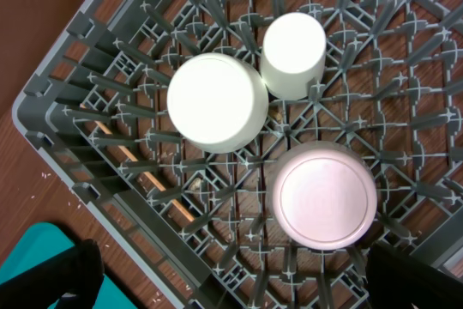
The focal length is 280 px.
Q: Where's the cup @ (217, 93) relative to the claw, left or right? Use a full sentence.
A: The lateral correction needed for the cup @ (217, 93) is to the left.
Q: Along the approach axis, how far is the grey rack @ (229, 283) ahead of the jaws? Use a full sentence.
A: The approach depth from the fingertips to the grey rack @ (229, 283) is about 19.6cm.
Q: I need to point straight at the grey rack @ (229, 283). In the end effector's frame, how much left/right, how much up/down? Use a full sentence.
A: To center the grey rack @ (229, 283) on the tool axis, the gripper moves 0.6cm to the left and 24.5cm down.
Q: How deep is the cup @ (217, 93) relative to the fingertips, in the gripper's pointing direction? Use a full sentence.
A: To be level with the cup @ (217, 93), the gripper must still advance 22.3cm.
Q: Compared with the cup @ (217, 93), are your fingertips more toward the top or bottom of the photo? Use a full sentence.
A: The fingertips are nearer the bottom of the photo than the cup @ (217, 93).
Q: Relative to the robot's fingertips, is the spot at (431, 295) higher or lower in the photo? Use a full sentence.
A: In the photo, the spot at (431, 295) appears lower than the robot's fingertips.
